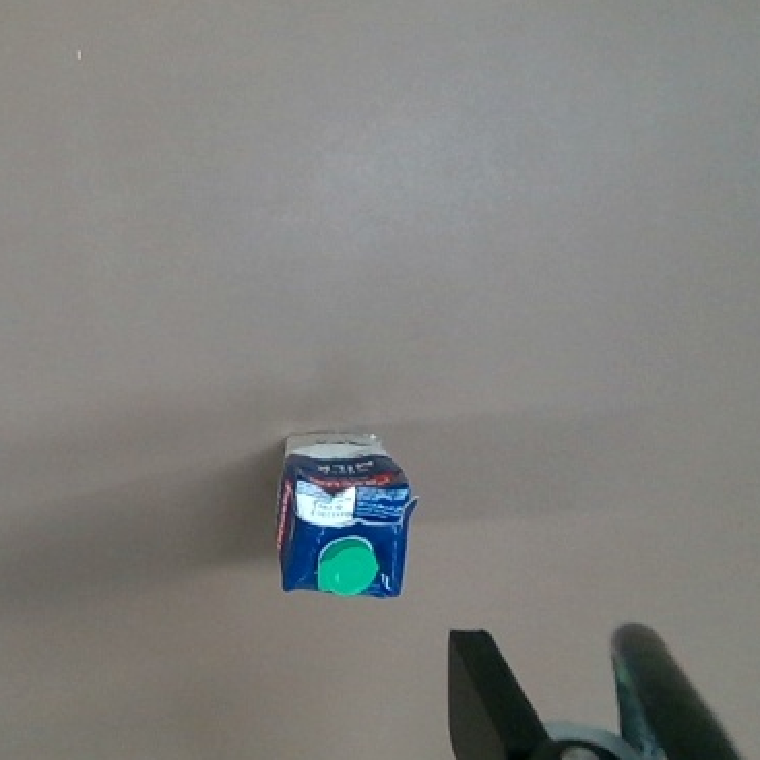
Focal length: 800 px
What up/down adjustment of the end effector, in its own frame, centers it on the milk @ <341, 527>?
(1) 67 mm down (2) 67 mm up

(1)

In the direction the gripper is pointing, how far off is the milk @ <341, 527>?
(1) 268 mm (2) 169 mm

(1)

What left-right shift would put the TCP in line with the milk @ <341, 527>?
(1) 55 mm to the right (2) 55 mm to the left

(1)

